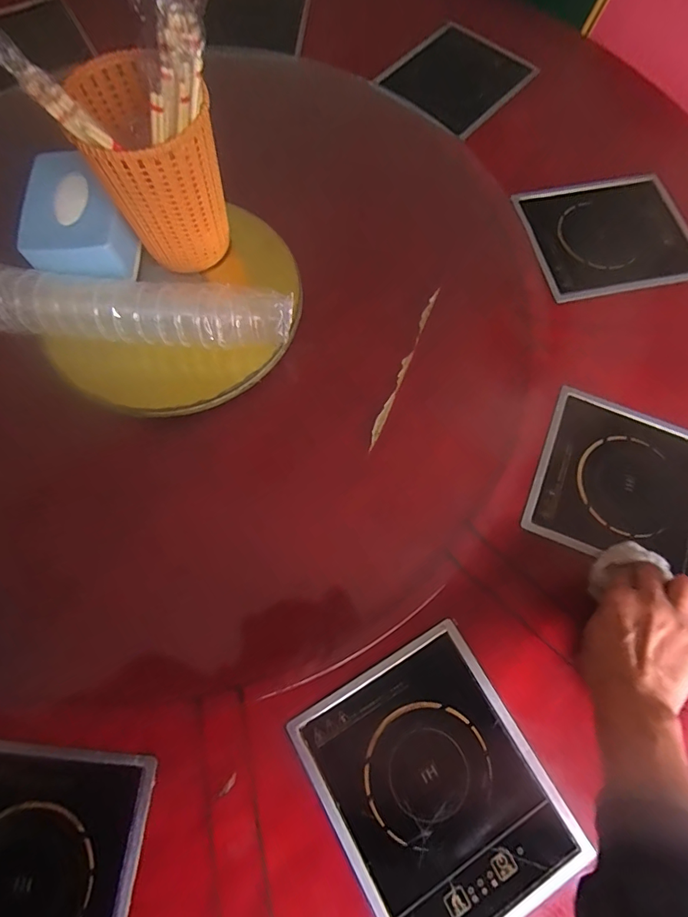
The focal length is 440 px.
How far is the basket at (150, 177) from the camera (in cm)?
47.9
